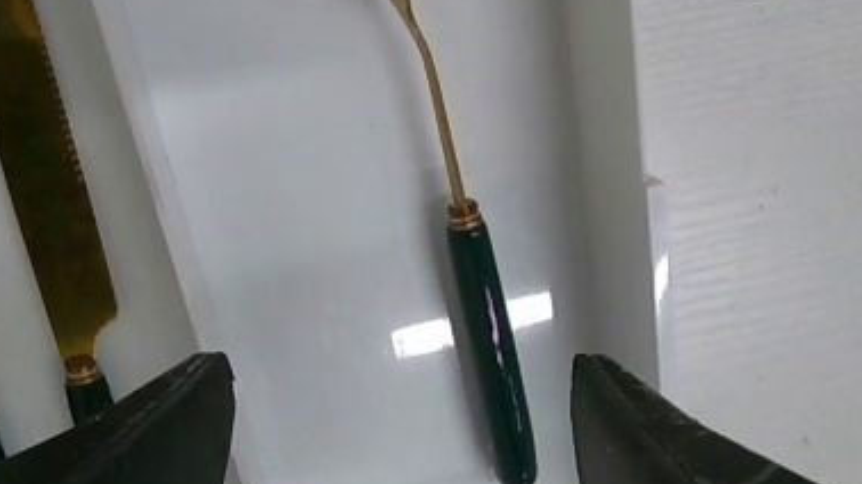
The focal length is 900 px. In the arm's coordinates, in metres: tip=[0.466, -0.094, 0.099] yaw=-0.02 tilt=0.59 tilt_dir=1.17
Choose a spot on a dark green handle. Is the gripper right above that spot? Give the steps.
Dark green handle: pixel (477, 275)
Going straight down, the gripper lands at: (330, 238)
Gap right in the picture ≈ 0.035 m
Gap up in the picture ≈ -0.009 m
Picture right, in the arm's axes = (cos(yaw), sin(yaw)) = (cos(-0.02), sin(-0.02)) = (1.000, -0.020)
Picture up, in the arm's axes = (-sin(yaw), cos(yaw)) = (0.020, 1.000)
Move = gap right × picture right + gap up × picture up = 0.035 × (1.000, -0.020) + (-0.009) × (0.020, 1.000) = (0.035, -0.010) m
Target = tip + move = (0.466, -0.094) + (0.035, -0.010) = (0.501, -0.104) m
Length of the move = √(0.035² + (-0.010)²) = 0.036 m
Lined up (within 0.02 m)? 0.036 ≥ 0.02, so no
